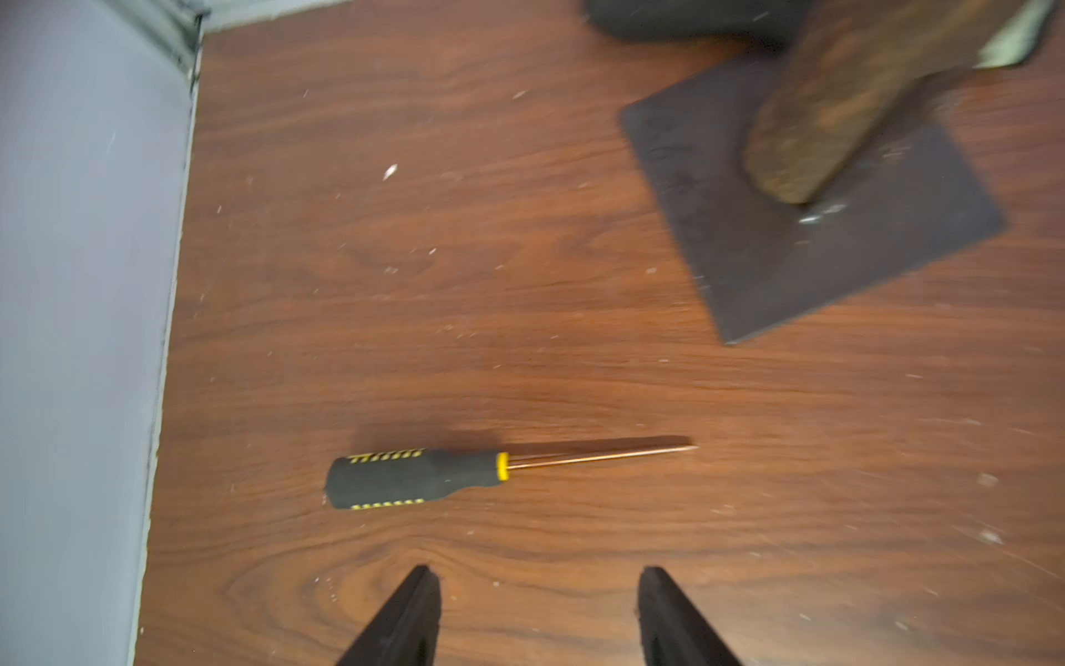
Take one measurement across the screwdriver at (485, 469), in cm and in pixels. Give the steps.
Real span ≈ 18.9 cm
Endpoints: (325, 485), (691, 449)
Span in pixels = √((691 − 325)² + (485 − 449)²) = 368 px
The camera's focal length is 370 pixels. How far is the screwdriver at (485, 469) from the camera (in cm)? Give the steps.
Distance from the camera = focal length × real span / span in pixels = 370 × 18.9 / 368 = 19.0 cm
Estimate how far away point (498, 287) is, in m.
0.225
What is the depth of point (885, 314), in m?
0.190
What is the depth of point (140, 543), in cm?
23.8
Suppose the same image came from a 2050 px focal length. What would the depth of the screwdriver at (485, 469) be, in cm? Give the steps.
Distance from the camera = focal length × real span / span in pixels = 2050 × 18.9 / 368 = 105.3 cm
